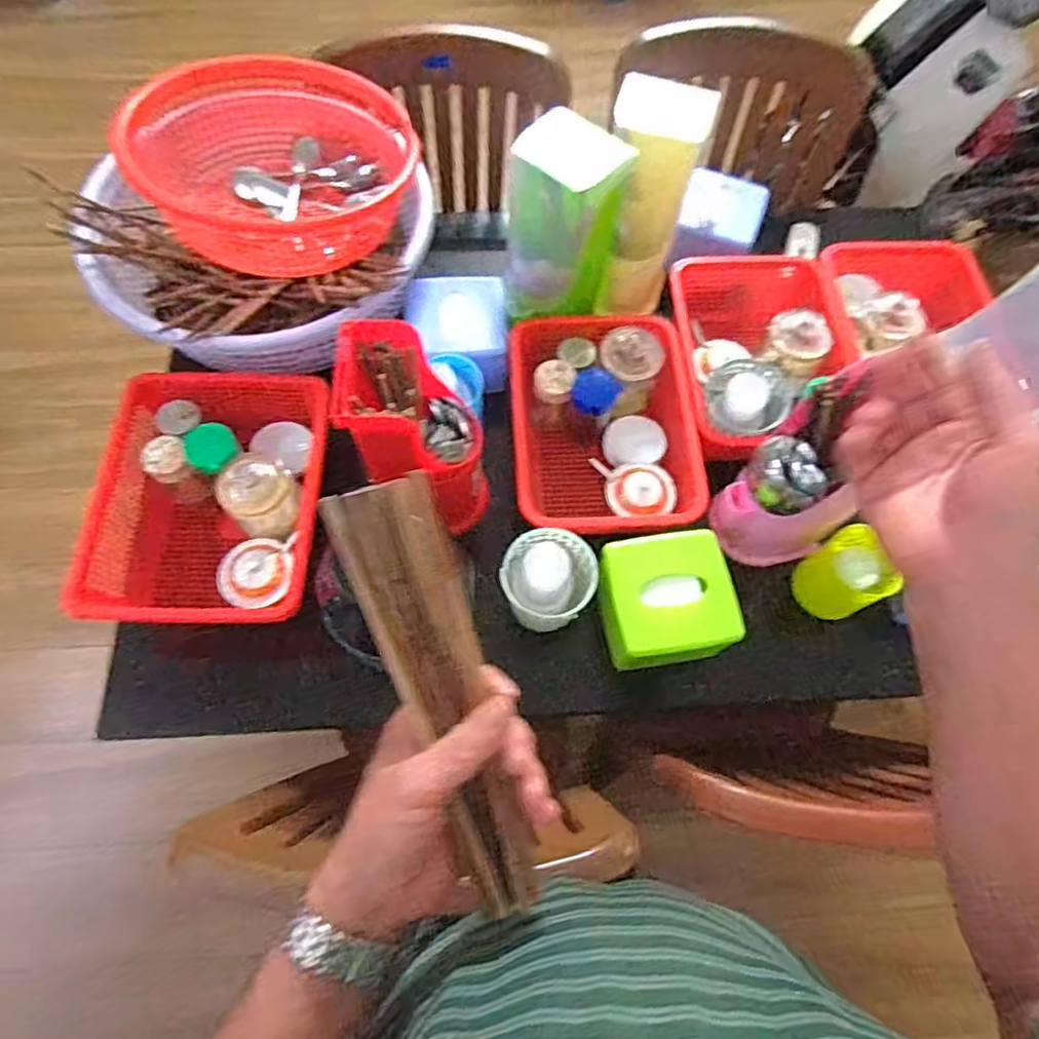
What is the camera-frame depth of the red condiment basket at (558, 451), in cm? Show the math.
Edge pixels: (608, 316), (608, 535)
Real size across the line of sight ≈ 28.6 cm
Size in pixels = 535 − 316 = 219 px
Focal length ≈ 640 px
Depth = focal length × real size ÷ size in pixels = 640 × 28.6 ÷ 219 = 83.6 cm
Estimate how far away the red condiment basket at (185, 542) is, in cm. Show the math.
Edge pixels: (89, 497), (319, 497)
Real size across the line of sight ≈ 28.0 cm
Size in pixels = 319 − 89 = 230 px
Depth = focal length × real size ÷ size in pixels = 640 × 28.0 ÷ 230 = 77.9 cm
